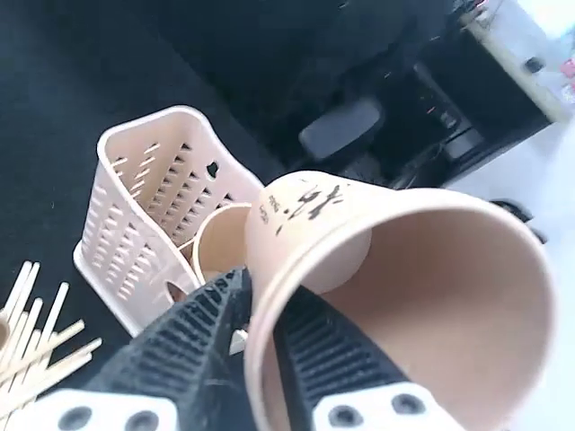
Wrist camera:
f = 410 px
Q: For this image, is the spot at x=429, y=416 less than 4 cm away from the camera? Reply YES or NO.
A: NO
Q: For this image, is the spot at x=111, y=238 less than 11 cm away from the camera? Reply YES or NO.
A: NO
Q: For this image, is the spot at x=93, y=417 less than 4 cm away from the camera? Reply YES or NO.
A: NO
Q: For this image, is the spot at x=244, y=278 less than 9 cm away from the camera? Reply YES or NO.
A: NO
Q: For this image, is the spot at x=134, y=396 less than 10 cm away from the camera? Reply YES or NO.
A: YES
